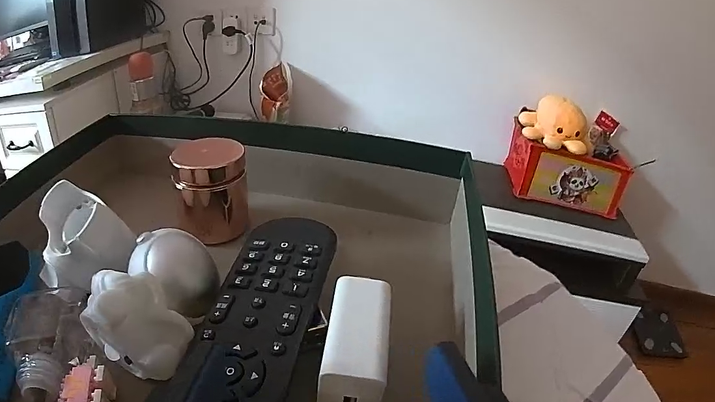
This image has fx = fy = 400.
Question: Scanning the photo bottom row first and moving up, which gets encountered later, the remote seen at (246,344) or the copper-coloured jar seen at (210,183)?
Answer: the copper-coloured jar

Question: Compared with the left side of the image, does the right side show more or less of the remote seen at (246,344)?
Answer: less

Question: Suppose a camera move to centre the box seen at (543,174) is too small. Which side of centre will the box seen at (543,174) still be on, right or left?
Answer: right

